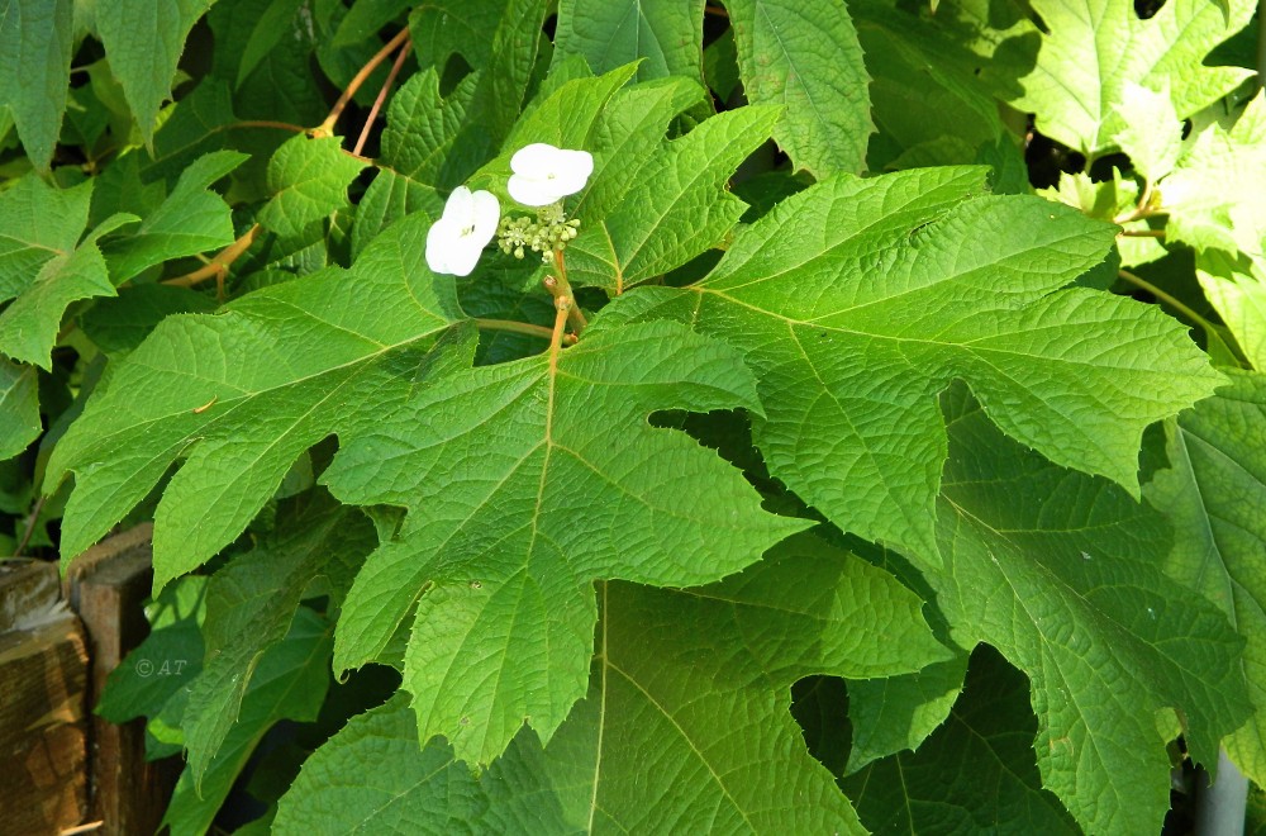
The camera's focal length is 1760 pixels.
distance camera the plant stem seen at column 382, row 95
85.8 cm
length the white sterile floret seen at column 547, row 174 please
3.0 cm
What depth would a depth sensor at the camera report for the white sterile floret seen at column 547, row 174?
60.0 cm
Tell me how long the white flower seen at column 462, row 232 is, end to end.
3.2 cm
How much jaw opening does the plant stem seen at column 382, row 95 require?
0.4 cm
